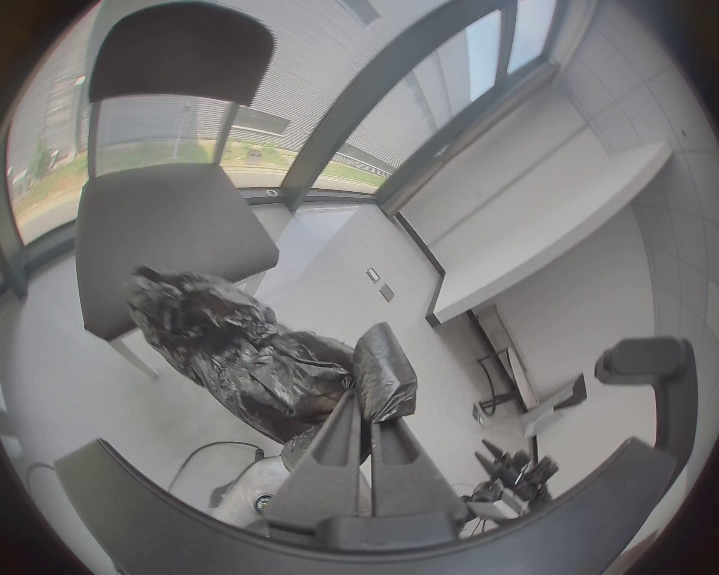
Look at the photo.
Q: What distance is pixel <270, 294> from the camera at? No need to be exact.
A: Approximately 0.82 m.
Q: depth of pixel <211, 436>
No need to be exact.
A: Approximately 0.41 m.
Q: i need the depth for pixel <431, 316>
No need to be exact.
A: Approximately 1.65 m.
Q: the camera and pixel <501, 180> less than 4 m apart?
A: Yep.
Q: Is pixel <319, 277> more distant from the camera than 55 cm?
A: Yep.
